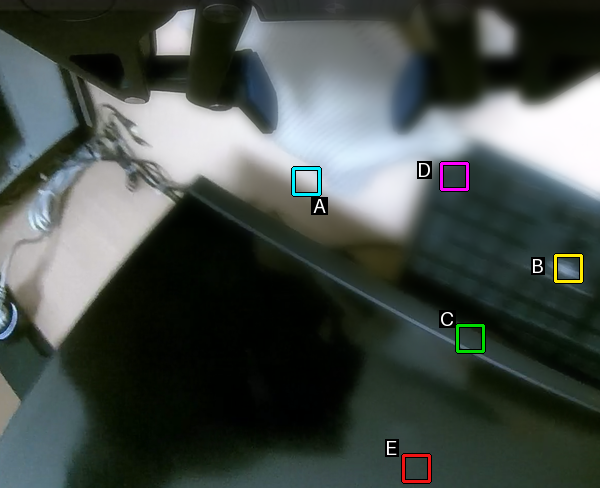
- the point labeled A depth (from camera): 14.2 in
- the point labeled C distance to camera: 8.6 in
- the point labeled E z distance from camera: 7.1 in
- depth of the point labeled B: 7.7 in
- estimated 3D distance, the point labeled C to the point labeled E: 3.4 in
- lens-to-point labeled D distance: 8.7 in
